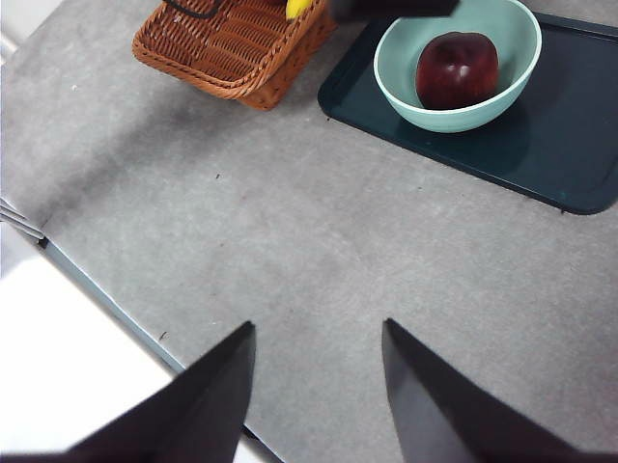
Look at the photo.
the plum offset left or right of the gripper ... right: 10 cm
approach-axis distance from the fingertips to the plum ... 23 cm
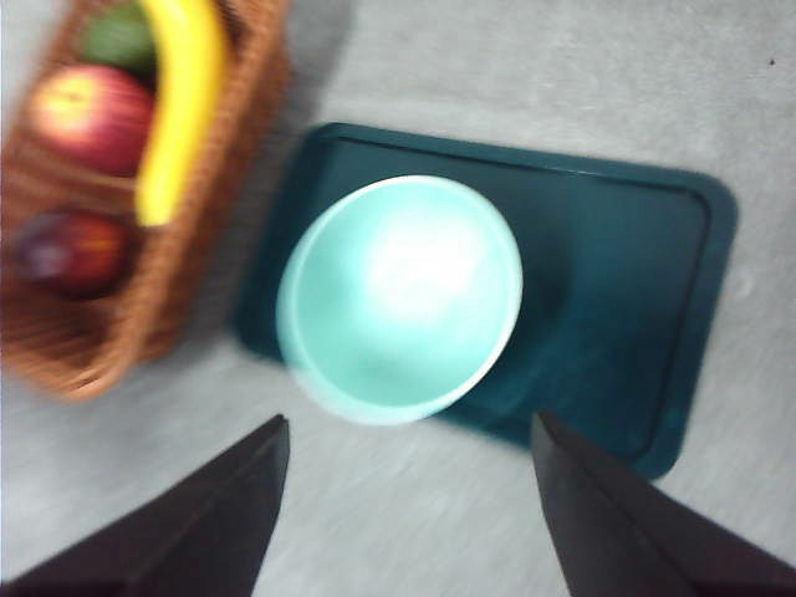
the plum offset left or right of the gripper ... left: 21 cm
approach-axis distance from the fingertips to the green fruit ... 32 cm
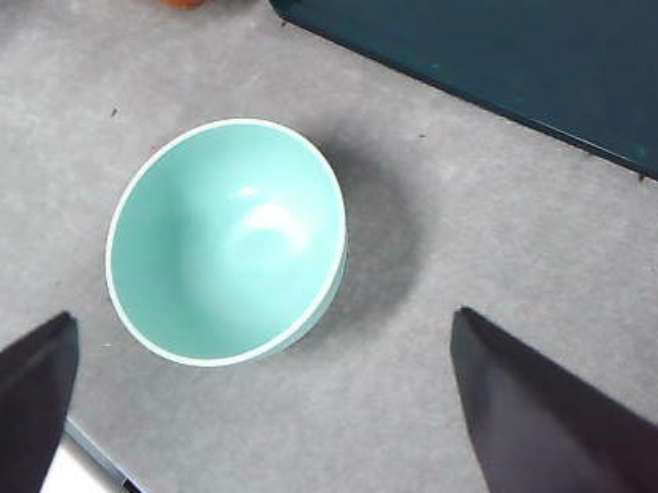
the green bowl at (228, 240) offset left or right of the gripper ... left: 2 cm
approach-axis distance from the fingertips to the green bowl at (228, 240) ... 24 cm
